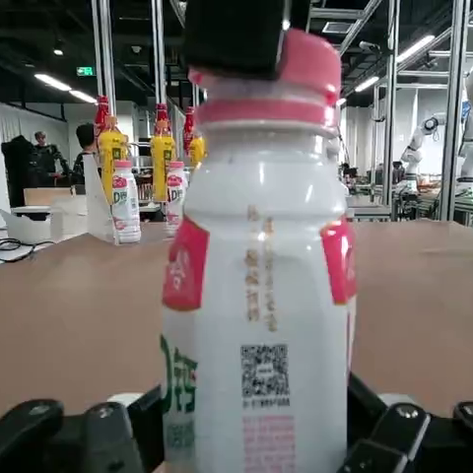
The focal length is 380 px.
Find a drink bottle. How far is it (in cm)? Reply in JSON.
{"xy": [264, 325], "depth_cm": 9.5}
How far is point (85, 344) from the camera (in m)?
0.39
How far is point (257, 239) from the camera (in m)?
0.10
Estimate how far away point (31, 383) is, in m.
0.31
